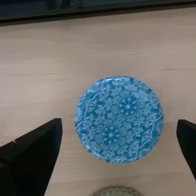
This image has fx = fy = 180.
[request] Need depth of point (8, 56) from the camera.
1: 11 inches
2: 6 inches
3: 35 inches
4: 20 inches
[reply] 2
[request] What's the z-distance of point (101, 121) from the camera?
1: 5 inches
2: 7 inches
[reply] 1
[request] quick q: the blue holder at (119, 119) under 3 inches from the cam?
1: Yes
2: No
[reply] 2
[request] Is point (115, 18) more than 3.5 inches from where the picture was taken?
1: Yes
2: No
[reply] 1
[request] In three-dimensional space, how far apart are point (115, 18) and point (101, 134) (inches)? Roughly is fine.
[reply] 4 inches
[request] What depth does the camera see point (101, 134) at?
1: 5 inches
2: 3 inches
[reply] 1
